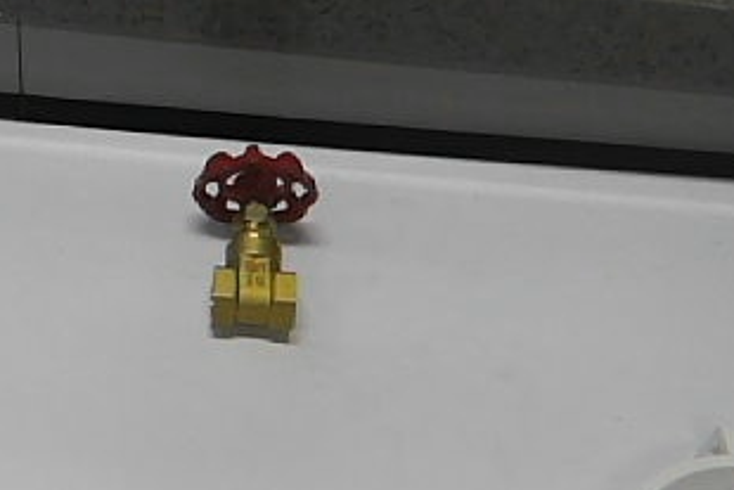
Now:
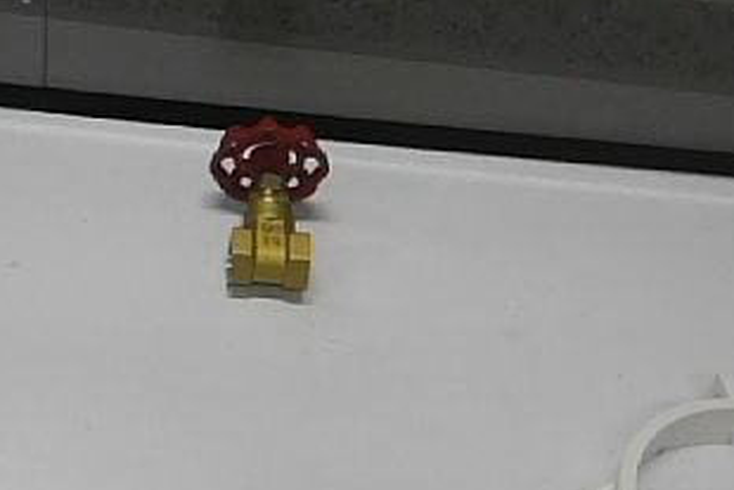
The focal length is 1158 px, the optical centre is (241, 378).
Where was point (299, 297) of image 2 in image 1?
[285, 337]
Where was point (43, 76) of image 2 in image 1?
[20, 85]
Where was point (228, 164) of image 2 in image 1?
[212, 189]
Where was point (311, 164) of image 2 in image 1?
[299, 190]
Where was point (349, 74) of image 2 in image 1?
[342, 81]
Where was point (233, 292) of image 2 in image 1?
[216, 333]
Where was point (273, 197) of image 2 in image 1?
[258, 231]
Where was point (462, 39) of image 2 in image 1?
[462, 46]
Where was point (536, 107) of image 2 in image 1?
[540, 113]
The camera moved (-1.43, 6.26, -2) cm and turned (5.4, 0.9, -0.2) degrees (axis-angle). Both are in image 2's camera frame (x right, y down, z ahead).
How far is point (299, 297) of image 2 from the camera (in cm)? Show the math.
In image 1: (285, 337)
Lens distortion: small
Corrected for the turn = (285, 337) rotated by (-5.4, -0.9, 0.2) degrees = (267, 446)
Parallax in y = 446 − 297 = 149 px
Pixels from centre = 446 − 378 = 68 px
Depth = (focal length × move down − pixels from centre × move ahead) ÷ parallax = (1158 × 6.26 − 68 × (-2)) ÷ 149 = (7249.08 − (-136)) ÷ 149 = 7385.08 ÷ 149 = 49.6 cm
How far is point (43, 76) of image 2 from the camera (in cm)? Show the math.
In image 1: (20, 85)
Lens distortion: small
Corrected for the turn = (20, 85) rotated by (-5.4, -0.9, 0.2) degrees = (6, 197)
Parallax in y = 197 − 76 = 121 px
Pixels from centre = 197 − 378 = -181 px
Depth = (focal length × move down − pixels from centre × move ahead) ÷ parallax = (1158 × 6.26 − (-181) × (-2)) ÷ 121 = (7249.08 − 362) ÷ 121 = 6887.08 ÷ 121 = 56.9 cm
